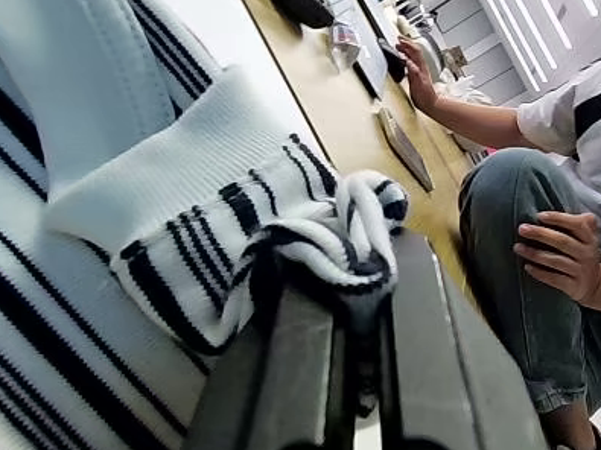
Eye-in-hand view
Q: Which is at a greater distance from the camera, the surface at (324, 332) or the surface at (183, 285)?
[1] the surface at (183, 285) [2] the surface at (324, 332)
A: 1
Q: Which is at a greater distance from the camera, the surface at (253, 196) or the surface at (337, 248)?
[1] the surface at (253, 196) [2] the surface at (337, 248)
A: 1
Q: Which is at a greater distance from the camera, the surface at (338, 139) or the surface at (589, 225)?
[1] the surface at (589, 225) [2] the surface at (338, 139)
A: 1
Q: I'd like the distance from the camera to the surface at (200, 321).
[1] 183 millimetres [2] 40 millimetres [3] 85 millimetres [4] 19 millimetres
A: 3
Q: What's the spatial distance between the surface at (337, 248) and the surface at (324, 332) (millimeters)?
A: 13 millimetres.
